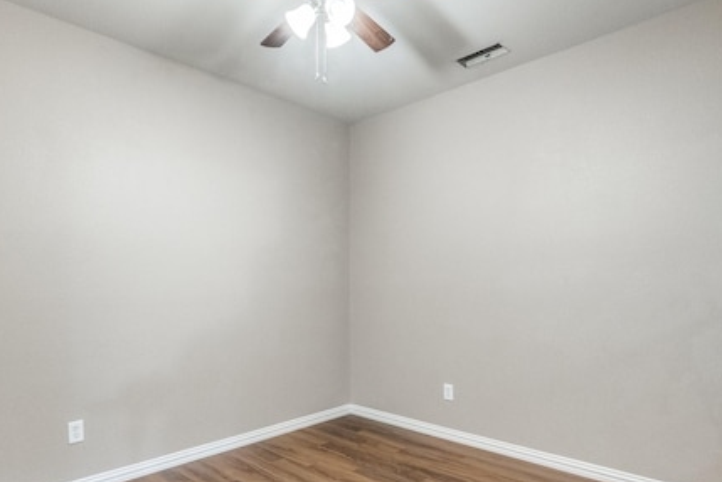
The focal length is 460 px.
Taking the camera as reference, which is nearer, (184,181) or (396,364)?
(184,181)

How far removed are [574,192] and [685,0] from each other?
104 cm

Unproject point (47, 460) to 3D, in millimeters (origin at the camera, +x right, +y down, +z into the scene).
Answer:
(-1673, 1172, 2230)

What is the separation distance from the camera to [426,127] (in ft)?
12.0

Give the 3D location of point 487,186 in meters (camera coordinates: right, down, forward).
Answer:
(0.85, -0.36, 3.28)

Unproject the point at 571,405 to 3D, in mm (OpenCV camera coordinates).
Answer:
(1262, 1007, 2804)

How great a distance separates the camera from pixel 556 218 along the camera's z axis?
297 cm

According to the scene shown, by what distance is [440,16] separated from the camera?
262 cm

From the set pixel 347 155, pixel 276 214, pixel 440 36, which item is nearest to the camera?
pixel 440 36

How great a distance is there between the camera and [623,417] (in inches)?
103

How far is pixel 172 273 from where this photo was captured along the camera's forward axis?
9.38 feet

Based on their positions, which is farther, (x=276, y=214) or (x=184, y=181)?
(x=276, y=214)

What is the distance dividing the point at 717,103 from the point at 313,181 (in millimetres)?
2543

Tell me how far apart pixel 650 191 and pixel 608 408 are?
1.23 m

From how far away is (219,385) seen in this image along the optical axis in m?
3.03

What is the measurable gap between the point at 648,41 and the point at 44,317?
356 cm

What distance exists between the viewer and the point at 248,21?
2587 mm

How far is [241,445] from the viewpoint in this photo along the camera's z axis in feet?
10.1

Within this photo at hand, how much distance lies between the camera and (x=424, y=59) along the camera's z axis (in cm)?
308

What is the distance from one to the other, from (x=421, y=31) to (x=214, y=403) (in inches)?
105

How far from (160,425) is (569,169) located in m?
2.97

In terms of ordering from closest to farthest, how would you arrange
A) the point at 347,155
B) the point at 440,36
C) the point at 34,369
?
1. the point at 34,369
2. the point at 440,36
3. the point at 347,155

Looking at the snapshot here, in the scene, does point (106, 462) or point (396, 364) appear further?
point (396, 364)
